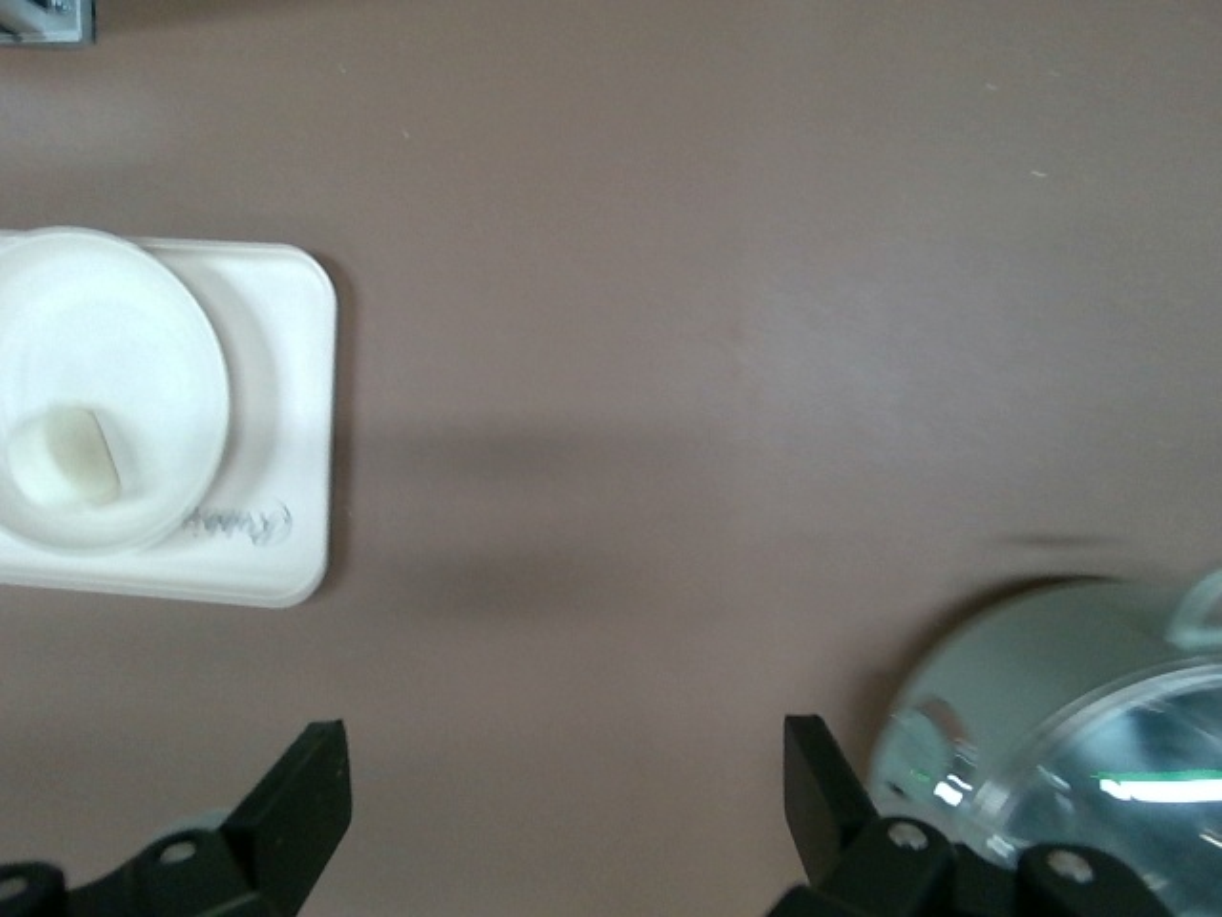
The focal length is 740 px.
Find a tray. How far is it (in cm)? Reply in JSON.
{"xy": [279, 440], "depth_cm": 46.0}
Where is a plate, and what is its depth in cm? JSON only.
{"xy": [115, 325], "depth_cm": 46.4}
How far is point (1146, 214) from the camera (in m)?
0.409
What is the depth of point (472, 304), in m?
0.447
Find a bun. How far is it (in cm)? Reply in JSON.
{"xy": [73, 457], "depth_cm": 43.6}
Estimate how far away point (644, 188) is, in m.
0.433
